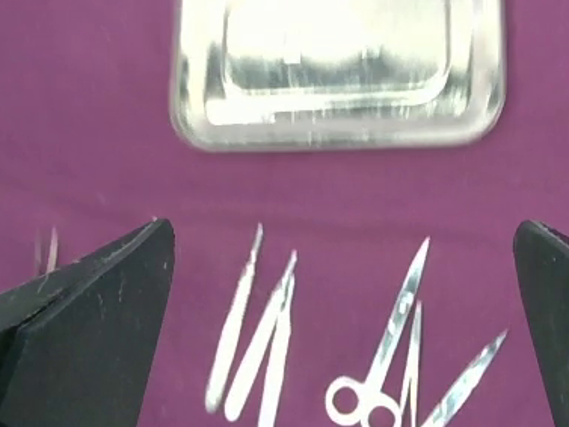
the thin silver instrument at pixel (237, 310) side relative to gripper (left/right) = left
the thin silver instrument at pixel (237, 310) axial distance ahead of gripper = 11.3 centimetres
